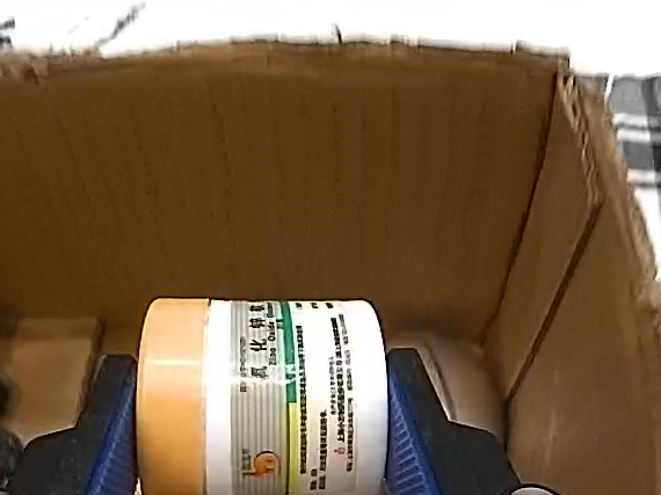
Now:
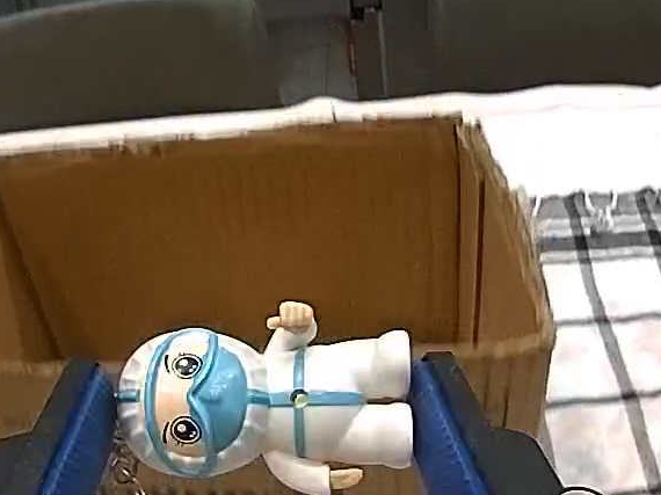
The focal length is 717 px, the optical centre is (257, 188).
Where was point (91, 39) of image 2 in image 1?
out of view
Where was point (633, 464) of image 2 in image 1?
out of view
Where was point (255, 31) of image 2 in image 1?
out of view
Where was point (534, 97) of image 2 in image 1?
out of view
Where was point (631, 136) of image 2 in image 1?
out of view
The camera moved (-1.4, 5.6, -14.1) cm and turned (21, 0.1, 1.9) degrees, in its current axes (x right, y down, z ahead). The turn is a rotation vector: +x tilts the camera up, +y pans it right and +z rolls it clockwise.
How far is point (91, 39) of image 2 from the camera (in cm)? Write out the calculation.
Match in image 1: out of view, so can't triangulate
Estimated depth ≈ 71.5 cm
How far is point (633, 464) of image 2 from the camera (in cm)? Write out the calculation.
Match in image 1: out of view, so can't triangulate
Estimated depth ≈ 29.2 cm
